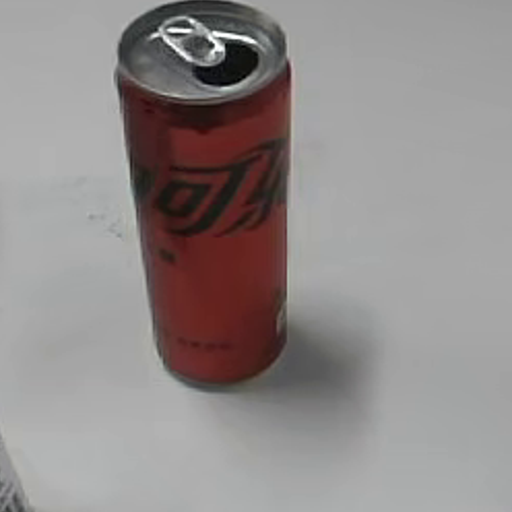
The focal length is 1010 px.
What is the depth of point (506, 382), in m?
0.40
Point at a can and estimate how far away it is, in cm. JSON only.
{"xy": [201, 65], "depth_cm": 30.3}
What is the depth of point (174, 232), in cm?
33.6
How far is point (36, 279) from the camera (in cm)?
44.3
